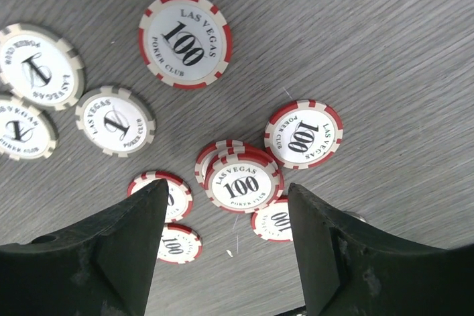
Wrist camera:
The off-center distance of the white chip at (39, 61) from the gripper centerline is 8.3 cm left.
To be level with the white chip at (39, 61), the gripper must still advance 3.2 cm.
